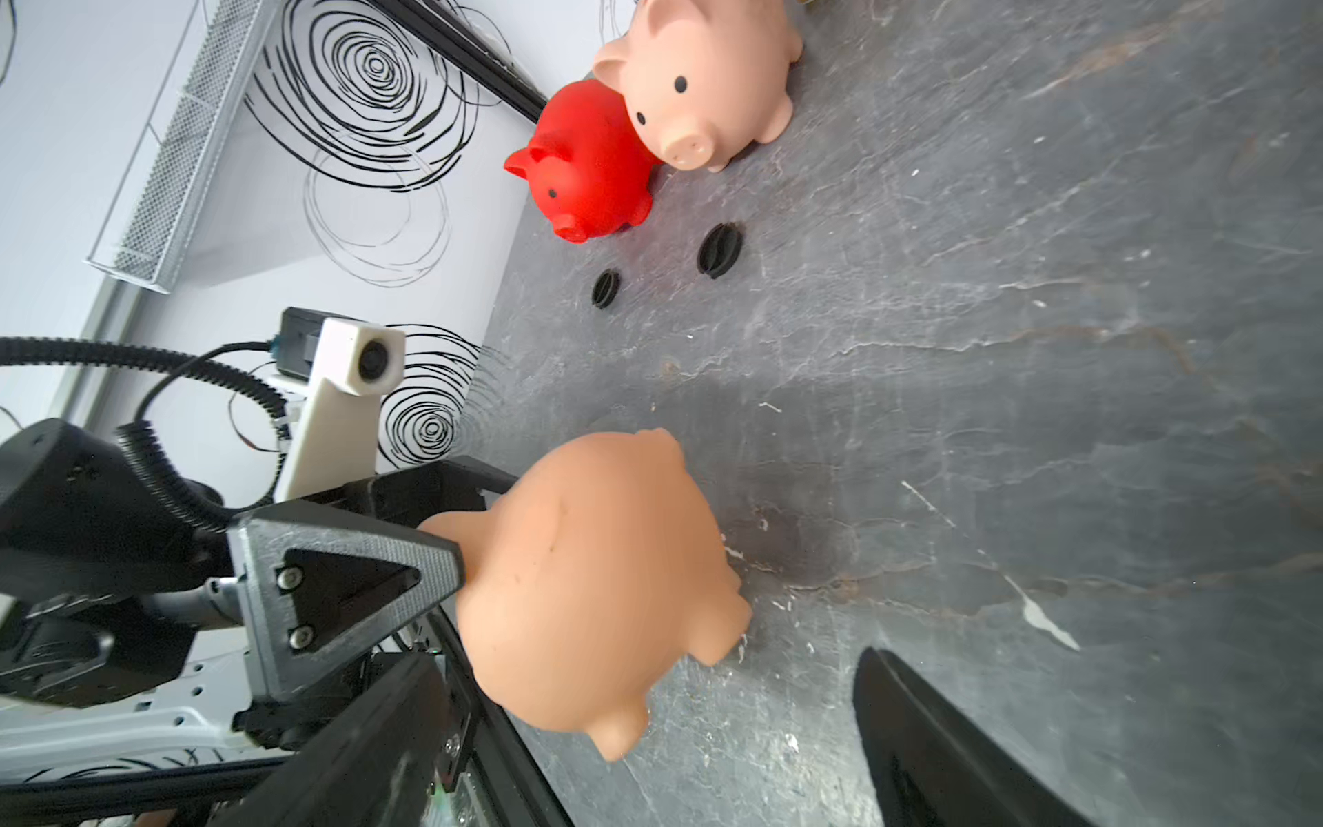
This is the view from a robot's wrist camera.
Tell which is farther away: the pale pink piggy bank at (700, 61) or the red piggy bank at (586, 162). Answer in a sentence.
Depth comparison of the pale pink piggy bank at (700, 61) and the red piggy bank at (586, 162): the farther is the red piggy bank.
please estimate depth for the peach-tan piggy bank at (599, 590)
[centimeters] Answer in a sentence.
The depth of the peach-tan piggy bank at (599, 590) is 15.8 centimeters.
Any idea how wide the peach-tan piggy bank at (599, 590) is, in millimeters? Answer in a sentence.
A gripper closing on the peach-tan piggy bank at (599, 590) needs an opening of about 100 millimeters.
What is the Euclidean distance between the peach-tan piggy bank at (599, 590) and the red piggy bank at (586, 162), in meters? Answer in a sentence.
The red piggy bank at (586, 162) lies at a distance from the peach-tan piggy bank at (599, 590) of about 0.318 meters.
